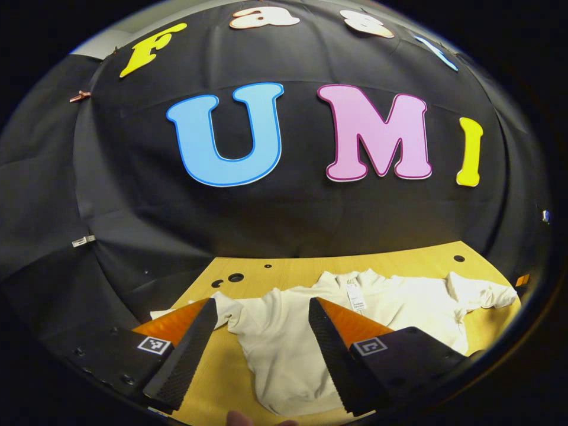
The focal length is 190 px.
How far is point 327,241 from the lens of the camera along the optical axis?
62.8cm

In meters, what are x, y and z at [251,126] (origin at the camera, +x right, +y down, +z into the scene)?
(-0.079, -0.258, 0.443)

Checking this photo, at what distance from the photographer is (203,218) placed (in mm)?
601

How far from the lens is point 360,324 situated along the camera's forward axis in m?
0.095

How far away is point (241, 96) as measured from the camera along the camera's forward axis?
40.7 cm

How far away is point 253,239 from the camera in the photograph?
646 millimetres

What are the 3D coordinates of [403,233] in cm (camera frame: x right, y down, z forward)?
(43.9, 8.0, 58.8)

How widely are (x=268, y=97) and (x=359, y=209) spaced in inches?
17.62

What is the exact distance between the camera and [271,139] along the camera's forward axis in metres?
0.458

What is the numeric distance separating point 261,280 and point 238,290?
0.291ft

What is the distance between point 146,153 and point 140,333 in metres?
0.629

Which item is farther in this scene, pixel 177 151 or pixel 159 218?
pixel 159 218

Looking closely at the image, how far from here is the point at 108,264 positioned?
477 mm

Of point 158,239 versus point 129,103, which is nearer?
point 129,103

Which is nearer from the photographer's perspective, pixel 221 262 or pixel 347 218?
pixel 347 218

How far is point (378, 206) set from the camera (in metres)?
0.542

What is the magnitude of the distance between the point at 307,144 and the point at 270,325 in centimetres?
51.9

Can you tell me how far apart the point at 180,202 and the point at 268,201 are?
0.991 feet

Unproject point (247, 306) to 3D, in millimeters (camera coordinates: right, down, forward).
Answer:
(-96, 293, 455)

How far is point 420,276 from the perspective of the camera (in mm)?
474

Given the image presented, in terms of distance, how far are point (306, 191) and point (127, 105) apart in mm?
715
